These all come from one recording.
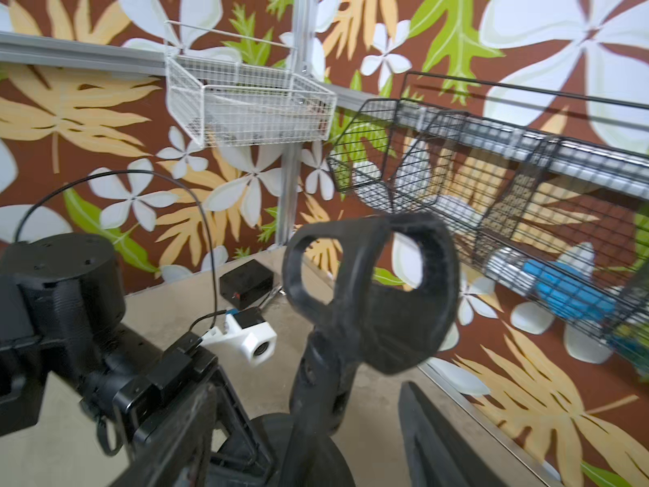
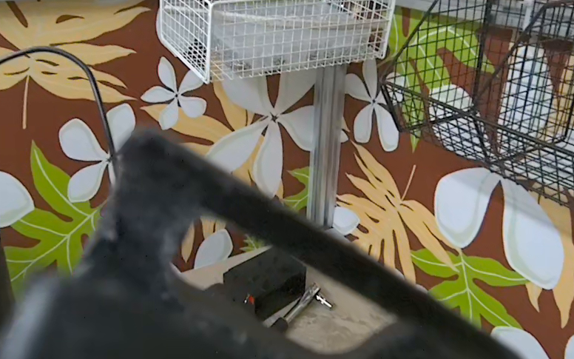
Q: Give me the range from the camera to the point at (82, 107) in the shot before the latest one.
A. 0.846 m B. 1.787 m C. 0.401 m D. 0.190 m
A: C.
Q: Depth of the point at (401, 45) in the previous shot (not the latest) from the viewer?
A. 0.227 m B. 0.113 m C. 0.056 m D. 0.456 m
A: D.
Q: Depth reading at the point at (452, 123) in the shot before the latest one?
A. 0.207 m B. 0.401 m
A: B.
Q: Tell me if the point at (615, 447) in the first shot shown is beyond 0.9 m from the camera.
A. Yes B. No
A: B.
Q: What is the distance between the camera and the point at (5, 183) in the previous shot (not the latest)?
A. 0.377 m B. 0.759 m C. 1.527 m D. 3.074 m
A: A.
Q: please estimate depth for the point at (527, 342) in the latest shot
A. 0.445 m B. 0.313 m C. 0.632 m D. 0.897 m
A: C.
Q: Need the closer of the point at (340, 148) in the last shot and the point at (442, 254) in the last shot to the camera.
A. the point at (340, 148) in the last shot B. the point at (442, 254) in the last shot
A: B.
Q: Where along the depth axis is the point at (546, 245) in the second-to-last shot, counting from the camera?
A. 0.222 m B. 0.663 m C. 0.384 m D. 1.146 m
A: C.
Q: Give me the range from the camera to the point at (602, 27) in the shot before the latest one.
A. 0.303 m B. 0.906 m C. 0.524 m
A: A.
